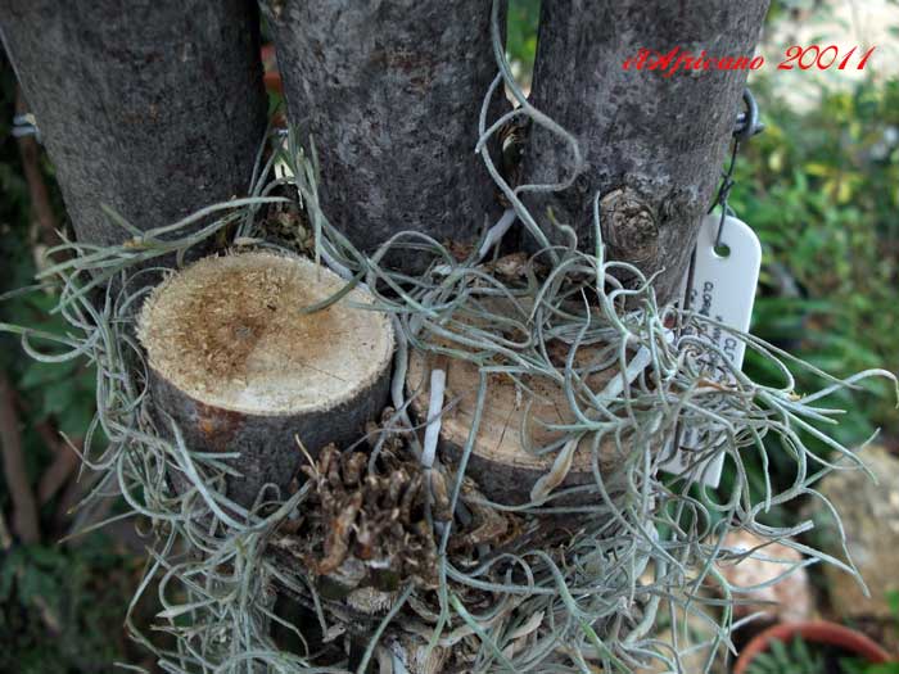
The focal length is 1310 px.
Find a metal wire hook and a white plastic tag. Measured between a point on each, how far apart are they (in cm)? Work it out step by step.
Metal wire hook: pixel (740, 136), depth ≈ 39.0 cm
White plastic tag: pixel (723, 307), depth ≈ 40.7 cm
Difference across the image ≈ 5.0 cm
Depth difference = 40.7 − 39.0 = 1.7 cm
Total distance = √(difference across the image² + depth difference²) = √(5.0² + 1.7²) = 5.3 cm
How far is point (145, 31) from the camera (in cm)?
32.5
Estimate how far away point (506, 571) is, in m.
0.374
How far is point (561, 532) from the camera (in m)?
0.373
